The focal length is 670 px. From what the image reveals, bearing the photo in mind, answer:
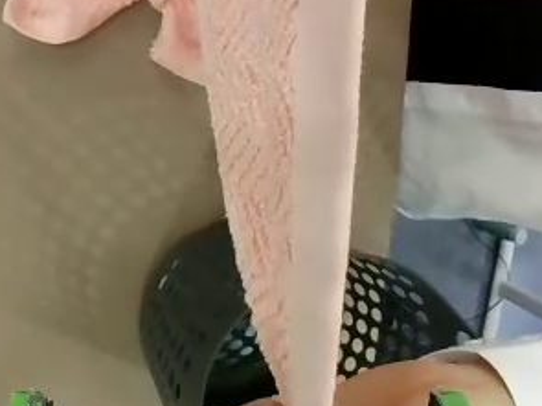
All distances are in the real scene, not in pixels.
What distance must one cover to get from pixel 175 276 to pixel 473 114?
330 mm

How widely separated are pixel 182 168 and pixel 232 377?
0.230 m

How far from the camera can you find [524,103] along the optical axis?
581mm

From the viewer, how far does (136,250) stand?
0.610 meters

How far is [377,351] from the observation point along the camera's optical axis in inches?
24.05

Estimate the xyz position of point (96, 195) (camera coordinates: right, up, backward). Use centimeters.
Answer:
(-15.5, 0.7, -58.0)

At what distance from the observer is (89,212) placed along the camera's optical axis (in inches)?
22.88

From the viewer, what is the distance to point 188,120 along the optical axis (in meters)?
0.601

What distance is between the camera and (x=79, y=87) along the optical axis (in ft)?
1.800

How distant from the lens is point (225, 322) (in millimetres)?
455

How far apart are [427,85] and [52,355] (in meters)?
0.466

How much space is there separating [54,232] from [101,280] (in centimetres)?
6.6

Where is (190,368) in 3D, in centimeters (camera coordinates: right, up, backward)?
(-5.6, -11.7, -45.7)

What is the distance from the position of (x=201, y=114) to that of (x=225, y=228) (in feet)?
0.352

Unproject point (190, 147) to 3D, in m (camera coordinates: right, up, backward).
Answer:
(-0.074, 0.051, -0.609)

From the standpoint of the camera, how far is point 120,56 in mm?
556

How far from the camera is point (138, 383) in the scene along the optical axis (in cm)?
64.8
